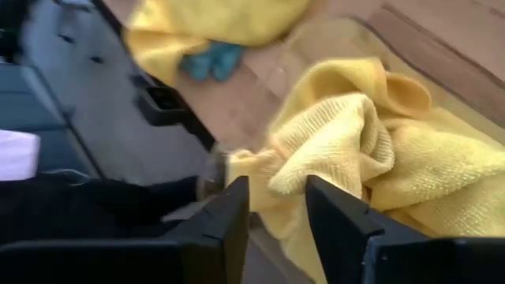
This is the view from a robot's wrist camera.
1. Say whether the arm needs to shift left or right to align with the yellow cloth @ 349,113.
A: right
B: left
A: right
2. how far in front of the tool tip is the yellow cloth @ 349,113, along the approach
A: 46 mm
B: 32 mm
A: 46 mm
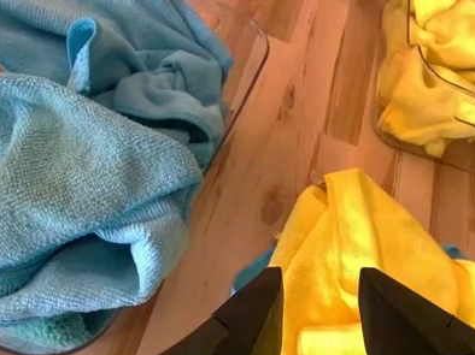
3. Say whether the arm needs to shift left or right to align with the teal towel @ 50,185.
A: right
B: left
B: left
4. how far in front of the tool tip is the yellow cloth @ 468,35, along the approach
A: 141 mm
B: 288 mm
B: 288 mm
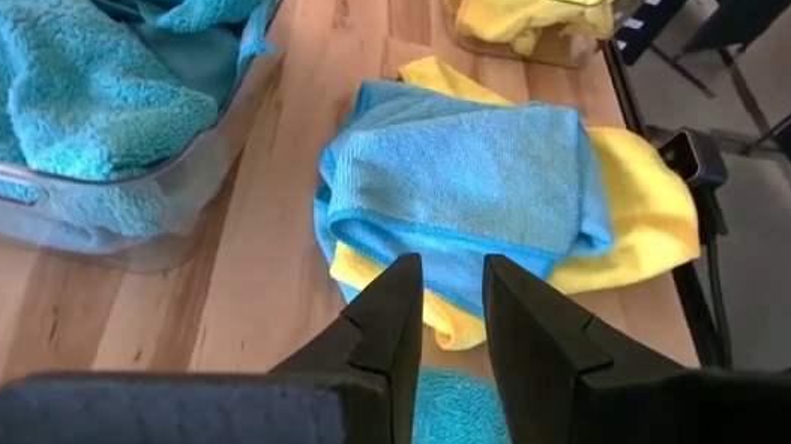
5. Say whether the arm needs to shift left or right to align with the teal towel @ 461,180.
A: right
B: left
A: right
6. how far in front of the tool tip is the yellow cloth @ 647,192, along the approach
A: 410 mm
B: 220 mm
B: 220 mm
